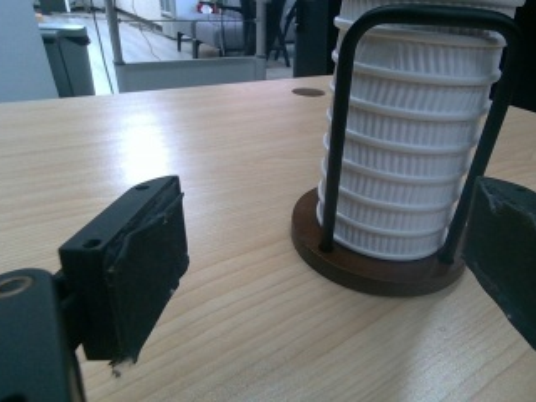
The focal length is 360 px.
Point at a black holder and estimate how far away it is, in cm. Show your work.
Location: (377, 277)
Endpoints: (332, 124), (485, 167)
Size in pixels = sqrt((485 - 332)^2 + (167 - 124)^2) = 159 px
True size ≈ 7.2 cm
Distance from the camera = focal length * true size / size in pixels = 360 * 7.2 / 159 = 16.3 cm
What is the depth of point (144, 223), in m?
0.081
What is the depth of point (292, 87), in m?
0.538
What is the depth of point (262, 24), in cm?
194.7
